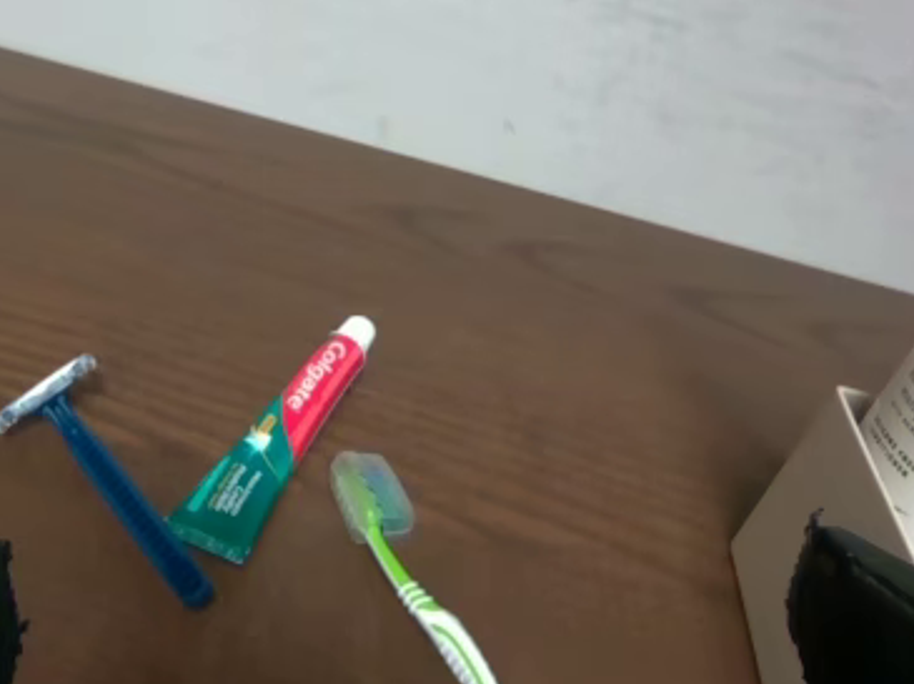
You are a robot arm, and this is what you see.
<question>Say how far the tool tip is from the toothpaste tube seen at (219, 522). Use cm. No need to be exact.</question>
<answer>21 cm.</answer>
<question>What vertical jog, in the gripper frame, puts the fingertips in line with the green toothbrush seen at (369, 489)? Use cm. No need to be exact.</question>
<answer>14 cm down.</answer>
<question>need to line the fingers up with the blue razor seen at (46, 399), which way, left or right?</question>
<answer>Left.</answer>
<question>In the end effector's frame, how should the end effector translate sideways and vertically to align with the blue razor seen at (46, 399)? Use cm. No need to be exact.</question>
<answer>14 cm left, 11 cm down.</answer>
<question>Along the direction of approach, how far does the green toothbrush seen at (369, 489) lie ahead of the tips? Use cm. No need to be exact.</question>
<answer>18 cm.</answer>
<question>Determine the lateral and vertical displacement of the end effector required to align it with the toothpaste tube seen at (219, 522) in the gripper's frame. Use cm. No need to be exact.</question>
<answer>6 cm left, 13 cm down.</answer>
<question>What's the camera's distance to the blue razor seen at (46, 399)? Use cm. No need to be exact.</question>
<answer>33 cm.</answer>
